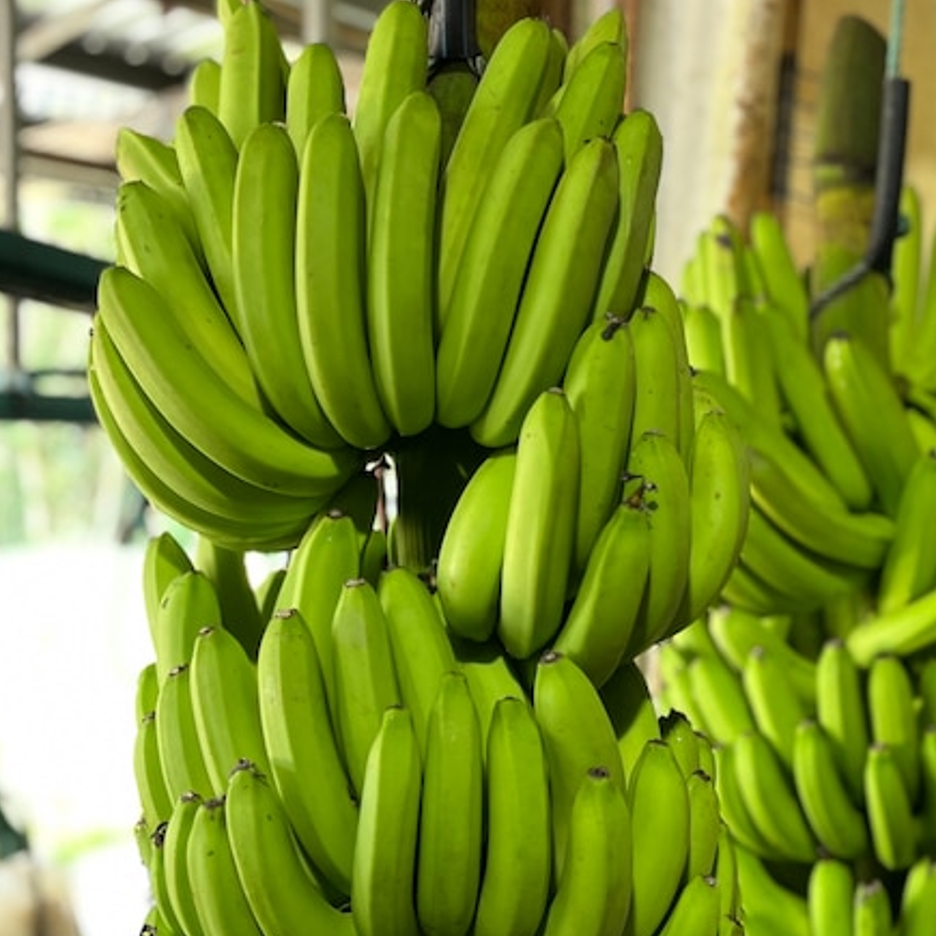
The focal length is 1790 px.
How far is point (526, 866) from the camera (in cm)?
96.0
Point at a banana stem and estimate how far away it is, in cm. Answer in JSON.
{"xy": [427, 493], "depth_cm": 107.3}
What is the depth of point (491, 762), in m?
0.97
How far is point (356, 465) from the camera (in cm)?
107.4
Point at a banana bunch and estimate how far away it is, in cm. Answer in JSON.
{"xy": [366, 261], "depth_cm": 101.5}
